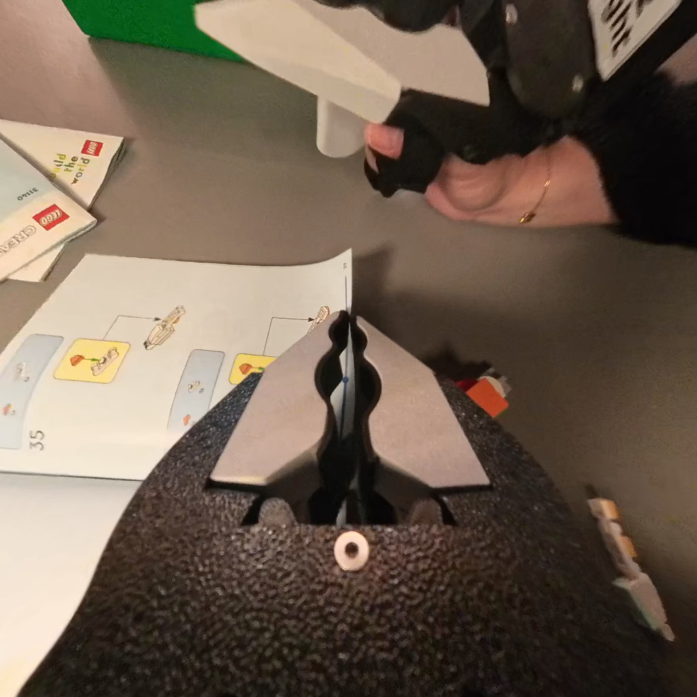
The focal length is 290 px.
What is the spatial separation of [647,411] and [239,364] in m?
0.238

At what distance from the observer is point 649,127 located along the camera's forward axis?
0.165 m

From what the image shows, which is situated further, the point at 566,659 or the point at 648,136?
the point at 648,136

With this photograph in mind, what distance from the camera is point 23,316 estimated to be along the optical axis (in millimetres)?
160

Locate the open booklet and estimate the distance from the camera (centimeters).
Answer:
(150, 339), 15.5 centimeters

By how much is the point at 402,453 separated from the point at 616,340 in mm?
205

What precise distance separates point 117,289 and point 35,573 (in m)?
0.136

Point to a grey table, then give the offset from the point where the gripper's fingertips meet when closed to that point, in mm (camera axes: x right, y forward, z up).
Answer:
[527, 302], offset (121, 45, 16)

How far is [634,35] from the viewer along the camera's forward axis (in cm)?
11.4

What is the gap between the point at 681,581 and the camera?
0.141 meters

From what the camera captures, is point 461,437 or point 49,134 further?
point 49,134

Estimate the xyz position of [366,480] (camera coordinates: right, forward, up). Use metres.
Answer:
(0.009, 0.146, -0.066)

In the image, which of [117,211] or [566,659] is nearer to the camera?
[566,659]

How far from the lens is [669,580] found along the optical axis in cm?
14.1

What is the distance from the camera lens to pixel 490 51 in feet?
0.396

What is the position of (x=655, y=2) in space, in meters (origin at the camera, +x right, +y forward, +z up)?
(0.111, 0.106, 0.125)

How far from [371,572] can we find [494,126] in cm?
15.1

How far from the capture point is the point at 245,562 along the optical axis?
0.048 m

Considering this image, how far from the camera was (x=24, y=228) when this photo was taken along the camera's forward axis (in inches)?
7.09
